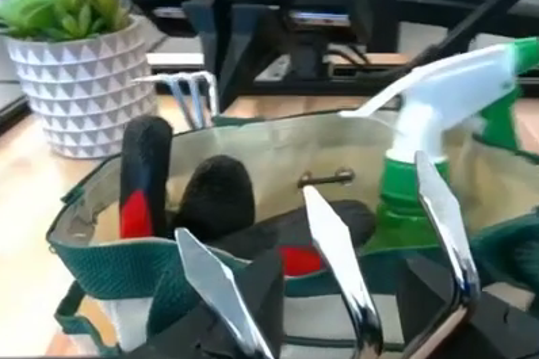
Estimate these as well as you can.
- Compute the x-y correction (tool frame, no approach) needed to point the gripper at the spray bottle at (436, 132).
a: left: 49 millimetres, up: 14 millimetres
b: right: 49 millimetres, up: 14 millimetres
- b
